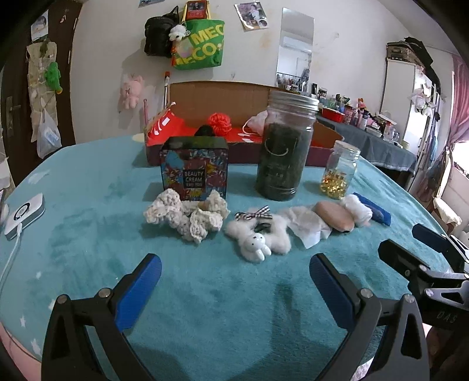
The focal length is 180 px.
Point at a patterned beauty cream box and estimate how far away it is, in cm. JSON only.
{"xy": [194, 163], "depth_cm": 16.7}
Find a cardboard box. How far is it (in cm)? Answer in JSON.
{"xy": [198, 99], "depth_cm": 42.4}
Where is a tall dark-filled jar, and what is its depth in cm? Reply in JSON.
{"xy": [290, 119], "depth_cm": 16.0}
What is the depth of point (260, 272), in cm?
13.1
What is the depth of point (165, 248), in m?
0.14
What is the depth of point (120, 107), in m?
1.04
